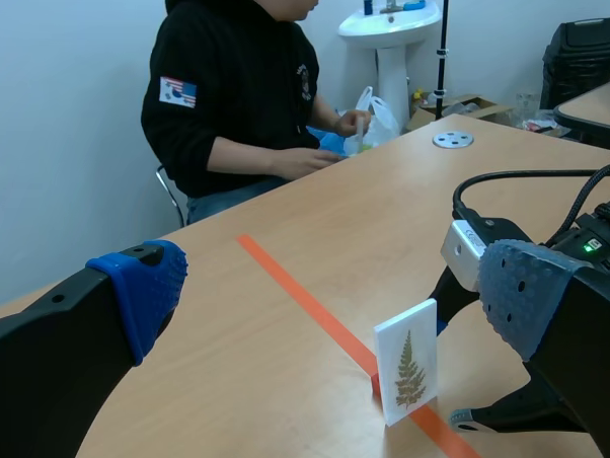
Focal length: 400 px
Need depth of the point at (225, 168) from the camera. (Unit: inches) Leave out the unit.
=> 33.7
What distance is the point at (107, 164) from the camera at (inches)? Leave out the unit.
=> 37.4
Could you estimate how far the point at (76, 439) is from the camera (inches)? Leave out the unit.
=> 2.9
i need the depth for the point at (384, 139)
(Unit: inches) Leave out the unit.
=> 80.1
